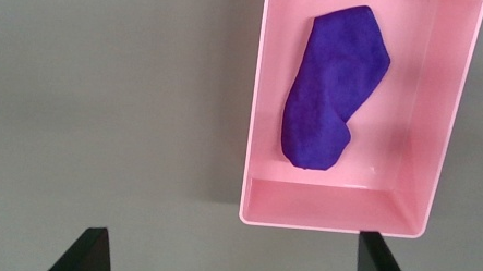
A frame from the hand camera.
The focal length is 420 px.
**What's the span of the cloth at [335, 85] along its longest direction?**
23.0 cm, roughly.

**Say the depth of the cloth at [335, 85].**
It's about 55.6 cm away.

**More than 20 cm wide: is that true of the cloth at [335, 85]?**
no

